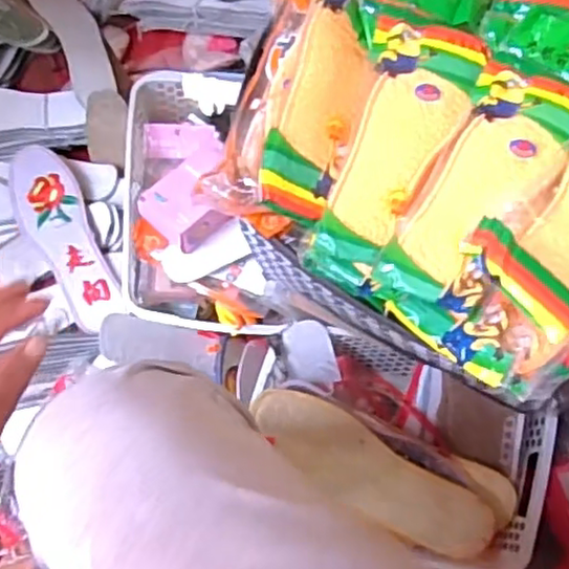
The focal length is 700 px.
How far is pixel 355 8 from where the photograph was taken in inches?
20.01

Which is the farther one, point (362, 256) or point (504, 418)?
point (504, 418)

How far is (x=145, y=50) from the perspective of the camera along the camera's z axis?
940 mm

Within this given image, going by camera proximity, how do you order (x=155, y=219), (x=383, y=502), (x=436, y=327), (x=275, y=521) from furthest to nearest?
(x=155, y=219) > (x=383, y=502) > (x=436, y=327) > (x=275, y=521)

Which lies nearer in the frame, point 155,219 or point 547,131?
point 547,131

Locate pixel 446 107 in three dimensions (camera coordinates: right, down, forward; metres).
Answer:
(0.112, -0.122, 0.493)

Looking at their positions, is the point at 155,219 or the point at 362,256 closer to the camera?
the point at 362,256

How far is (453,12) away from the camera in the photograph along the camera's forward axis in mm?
512

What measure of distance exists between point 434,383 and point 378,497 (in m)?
0.138

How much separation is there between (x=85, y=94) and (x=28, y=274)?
223mm

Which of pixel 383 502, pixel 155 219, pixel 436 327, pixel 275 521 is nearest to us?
pixel 275 521

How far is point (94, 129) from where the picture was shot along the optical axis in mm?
844

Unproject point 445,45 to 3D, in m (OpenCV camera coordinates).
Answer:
(0.113, -0.167, 0.502)

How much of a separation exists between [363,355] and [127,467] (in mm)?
500

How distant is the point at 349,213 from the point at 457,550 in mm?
387

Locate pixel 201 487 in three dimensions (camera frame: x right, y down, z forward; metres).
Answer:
(-0.038, 0.093, 0.318)

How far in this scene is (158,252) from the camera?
2.458 feet

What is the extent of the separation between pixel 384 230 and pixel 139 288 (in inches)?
14.56

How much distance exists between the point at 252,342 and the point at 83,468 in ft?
1.554

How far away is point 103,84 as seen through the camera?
851 millimetres

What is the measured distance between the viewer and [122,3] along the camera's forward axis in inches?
36.19

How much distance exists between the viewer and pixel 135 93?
0.811 m

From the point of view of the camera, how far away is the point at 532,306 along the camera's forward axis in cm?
40.4
